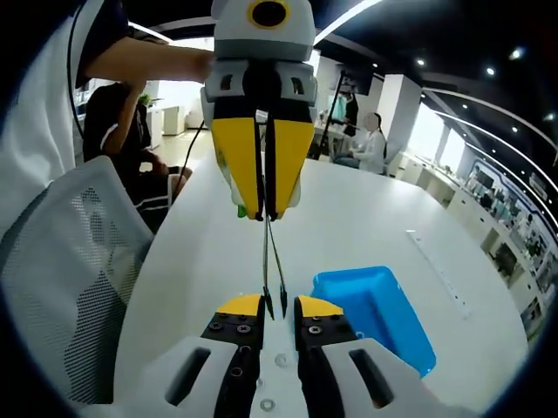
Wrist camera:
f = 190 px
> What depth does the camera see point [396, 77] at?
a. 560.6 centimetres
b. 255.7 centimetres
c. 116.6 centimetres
b.
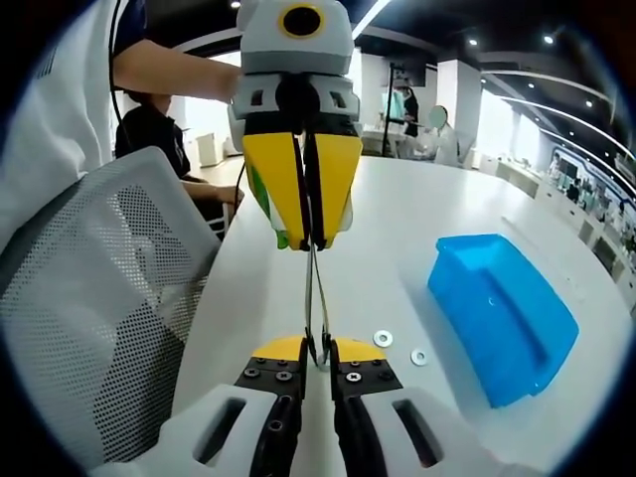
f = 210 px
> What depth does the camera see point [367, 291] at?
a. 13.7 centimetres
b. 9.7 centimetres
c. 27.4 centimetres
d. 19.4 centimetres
d.
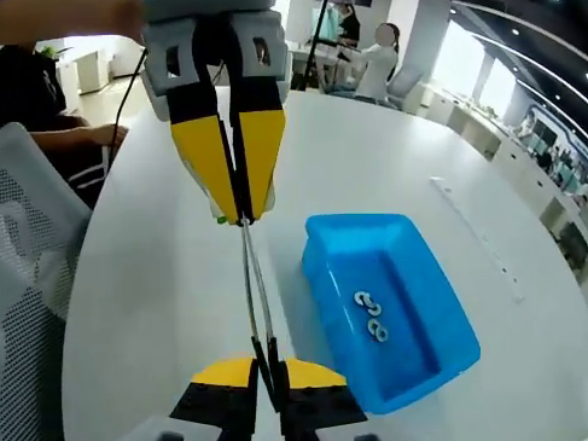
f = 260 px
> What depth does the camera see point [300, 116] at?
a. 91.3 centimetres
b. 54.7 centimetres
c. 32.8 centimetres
b.
